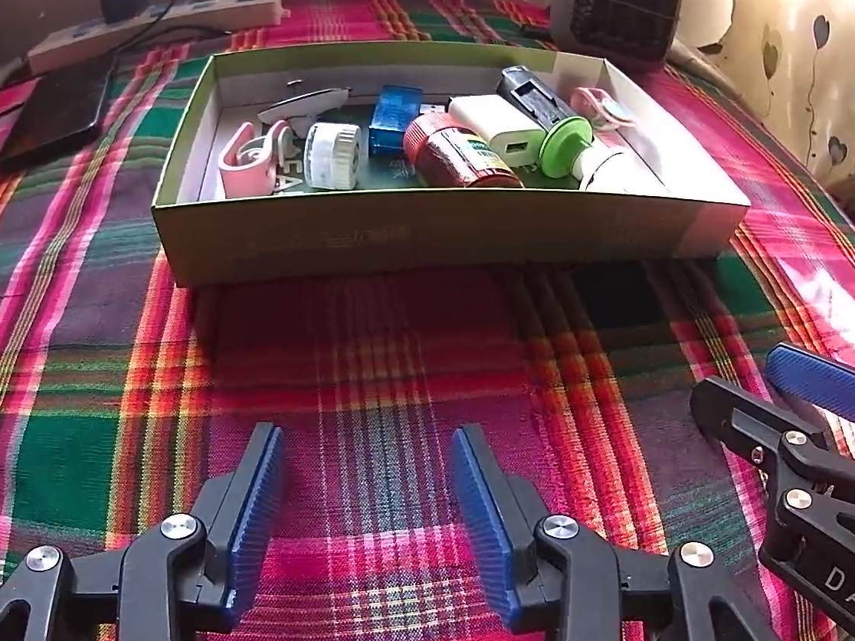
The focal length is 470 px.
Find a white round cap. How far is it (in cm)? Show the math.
Position in the image: (332, 154)
Endpoints: (305, 155), (359, 158)
Span in pixels = √((359 - 305)² + (158 - 155)²) = 54 px
Actual span ≈ 2.1 cm
Distance = focal length × actual span / span in pixels = 470 × 2.1 / 54 = 18.3 cm
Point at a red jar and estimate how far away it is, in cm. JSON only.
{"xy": [455, 154], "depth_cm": 17.2}
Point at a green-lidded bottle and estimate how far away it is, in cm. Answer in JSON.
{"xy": [569, 139], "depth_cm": 18.8}
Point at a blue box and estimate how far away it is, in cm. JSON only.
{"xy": [394, 117], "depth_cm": 20.6}
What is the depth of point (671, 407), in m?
0.135
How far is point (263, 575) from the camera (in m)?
0.105
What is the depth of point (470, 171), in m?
0.166
